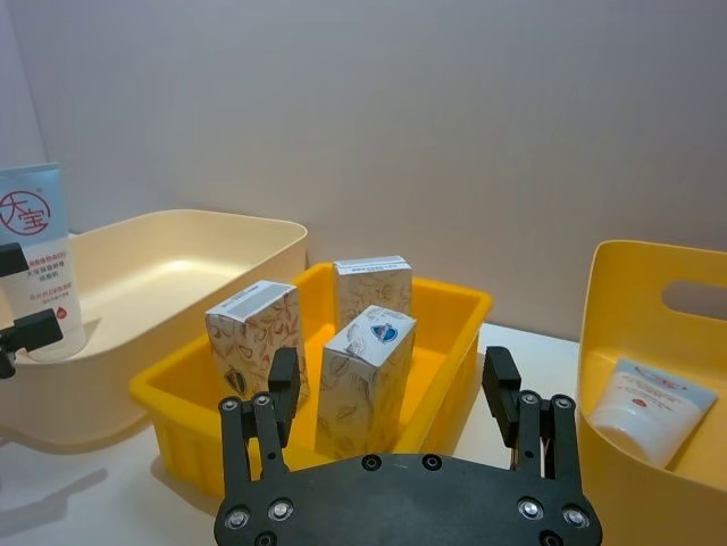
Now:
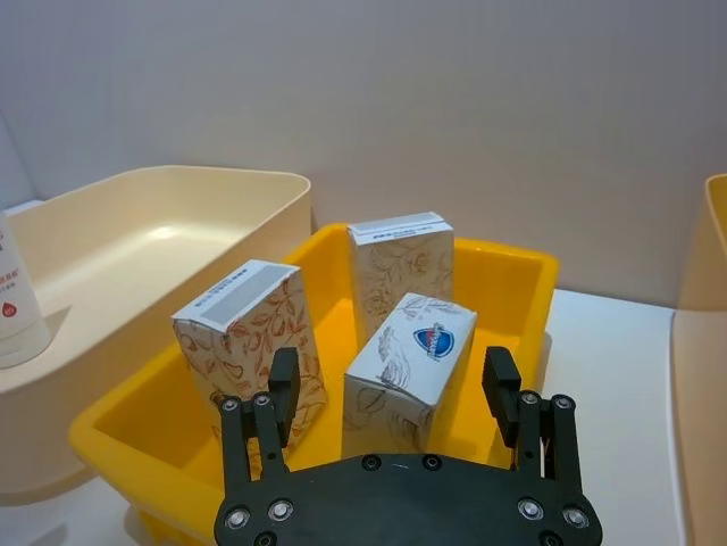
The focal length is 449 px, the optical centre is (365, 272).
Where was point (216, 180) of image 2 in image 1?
[228, 223]
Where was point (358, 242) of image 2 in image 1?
[340, 273]
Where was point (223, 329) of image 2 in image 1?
[242, 320]
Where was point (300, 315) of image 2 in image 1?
[294, 322]
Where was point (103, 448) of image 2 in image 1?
[155, 395]
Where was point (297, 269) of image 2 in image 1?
[294, 287]
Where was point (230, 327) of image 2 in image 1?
[247, 319]
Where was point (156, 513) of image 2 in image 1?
[192, 433]
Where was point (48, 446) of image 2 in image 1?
[100, 406]
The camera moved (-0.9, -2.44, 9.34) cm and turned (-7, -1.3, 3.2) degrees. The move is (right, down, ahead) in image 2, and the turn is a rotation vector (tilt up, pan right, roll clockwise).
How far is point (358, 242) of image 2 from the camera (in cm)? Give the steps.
Match in image 1: (340, 273)
Lens distortion: small
Without the rotation = (340, 273) rotated by (7, 1.3, -3.2) degrees = (349, 219)
Disparity in y = 219 - 242 = -23 px
Pixels from centre = 219 - 272 = -53 px
Depth = (focal length × move down - pixels from centre × move ahead) / disparity = (449 × (-2.44) - (-53) × 9.34) / (-23) = (-1095.56 - (-495.02)) / (-23) = -600.54 / (-23) = 26.1 cm
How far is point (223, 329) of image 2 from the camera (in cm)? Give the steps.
Match in image 1: (242, 320)
Lens distortion: small
Without the rotation = (242, 320) rotated by (7, 1.3, -3.2) degrees = (255, 271)
Disparity in y = 271 - 329 = -58 px
Pixels from centre = 271 - 272 = -1 px
Depth = (focal length × move down - pixels from centre × move ahead) / disparity = (449 × (-2.44) - (-1) × 9.34) / (-58) = (-1095.56 - (-9.34)) / (-58) = -1086.22 / (-58) = 18.7 cm
